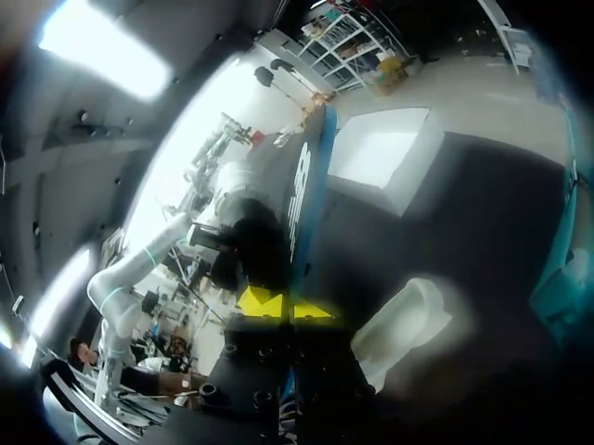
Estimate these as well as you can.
Question: Depth reading at the spot at (267, 124) (centimetres)? Answer in JSON.
Answer: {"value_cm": 421.1}

Question: Please determine how far apart the spot at (213, 74) and the spot at (334, 177) are. (in centimetres) Answer in JSON.
Answer: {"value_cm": 486.4}

Question: Checking: how far is the spot at (318, 176) from my camera right now (centimetres)? Answer in JSON.
Answer: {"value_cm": 9.2}

Question: Range to the spot at (334, 177) (centimetres)? Answer in JSON.
Answer: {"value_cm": 54.1}

Question: Find the distance between the spot at (445, 311) and the camera. (in centimetres) Answer in JSON.
Answer: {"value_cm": 22.3}

Question: Please tell me the depth of the spot at (412, 343) as seen from the camera. (in centimetres) Answer in JSON.
Answer: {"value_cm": 19.0}

Question: So how far away from us is the spot at (213, 74) in this picture (centimetres)? Answer in JSON.
Answer: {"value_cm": 336.8}

Question: Tell me how far it is between the spot at (318, 176) and the spot at (412, 343). (in centimetres) Answer in JSON.
Answer: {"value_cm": 25.7}

